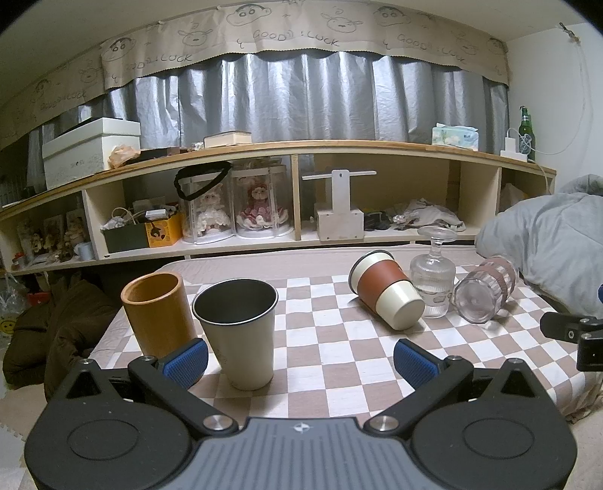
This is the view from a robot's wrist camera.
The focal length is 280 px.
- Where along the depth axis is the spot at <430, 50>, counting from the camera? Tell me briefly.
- The spot at <430, 50> sits 78.8 cm from the camera.
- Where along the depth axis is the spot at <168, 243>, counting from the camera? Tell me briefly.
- The spot at <168, 243> sits 85.1 cm from the camera.
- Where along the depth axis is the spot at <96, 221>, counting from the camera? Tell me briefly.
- The spot at <96, 221> sits 76.7 cm from the camera.
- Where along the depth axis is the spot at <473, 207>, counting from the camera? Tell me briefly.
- The spot at <473, 207> sits 92.1 cm from the camera.
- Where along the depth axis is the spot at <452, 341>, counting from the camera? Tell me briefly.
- The spot at <452, 341> sits 33.4 cm from the camera.
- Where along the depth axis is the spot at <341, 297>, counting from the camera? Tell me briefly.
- The spot at <341, 297> sits 45.5 cm from the camera.
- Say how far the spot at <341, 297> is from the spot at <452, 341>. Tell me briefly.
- The spot at <341, 297> and the spot at <452, 341> sit about 19.1 cm from each other.
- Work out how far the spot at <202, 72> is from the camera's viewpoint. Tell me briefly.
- The spot at <202, 72> sits 84.5 cm from the camera.
